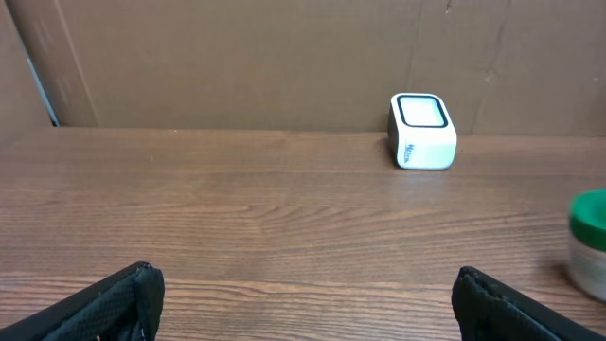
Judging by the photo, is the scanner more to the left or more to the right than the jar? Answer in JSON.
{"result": "left"}

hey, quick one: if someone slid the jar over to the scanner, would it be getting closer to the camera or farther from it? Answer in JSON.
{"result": "farther"}

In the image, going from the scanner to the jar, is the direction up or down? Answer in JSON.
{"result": "down"}

